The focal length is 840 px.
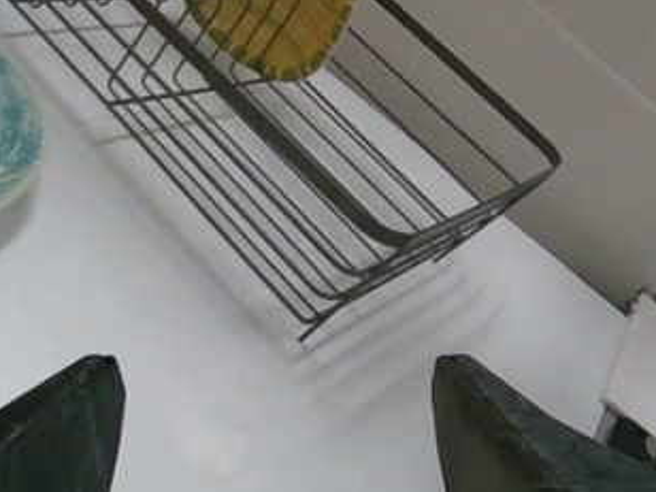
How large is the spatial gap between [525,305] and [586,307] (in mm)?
79

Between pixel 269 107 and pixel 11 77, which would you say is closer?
pixel 11 77

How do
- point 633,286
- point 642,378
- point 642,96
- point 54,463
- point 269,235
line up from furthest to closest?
point 633,286 → point 642,96 → point 642,378 → point 269,235 → point 54,463

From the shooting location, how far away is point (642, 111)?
712mm

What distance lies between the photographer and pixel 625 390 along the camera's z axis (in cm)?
62.0

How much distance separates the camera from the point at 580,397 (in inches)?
23.55

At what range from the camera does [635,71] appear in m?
0.702

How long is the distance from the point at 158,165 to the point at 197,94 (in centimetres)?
9.7

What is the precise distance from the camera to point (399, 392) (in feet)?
1.654

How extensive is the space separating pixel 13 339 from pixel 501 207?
1.069ft

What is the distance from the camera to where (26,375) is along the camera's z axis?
383 millimetres

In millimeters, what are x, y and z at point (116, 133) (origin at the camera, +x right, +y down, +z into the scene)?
(-138, -73, 543)

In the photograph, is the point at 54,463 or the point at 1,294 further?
the point at 1,294

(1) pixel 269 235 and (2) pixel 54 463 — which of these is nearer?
(2) pixel 54 463

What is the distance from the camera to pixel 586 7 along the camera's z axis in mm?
702

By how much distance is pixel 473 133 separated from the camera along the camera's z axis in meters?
0.778

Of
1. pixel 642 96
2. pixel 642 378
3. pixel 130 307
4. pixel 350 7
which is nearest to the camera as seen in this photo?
pixel 130 307

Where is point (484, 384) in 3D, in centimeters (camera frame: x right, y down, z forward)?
(2.3, 2.0, 12.3)

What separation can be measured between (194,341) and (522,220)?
0.437m

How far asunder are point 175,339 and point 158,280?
4.2 cm

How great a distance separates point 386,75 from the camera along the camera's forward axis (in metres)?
0.799

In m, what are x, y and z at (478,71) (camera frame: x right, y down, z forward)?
(0.135, -0.158, 0.764)

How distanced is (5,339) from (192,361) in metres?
0.097
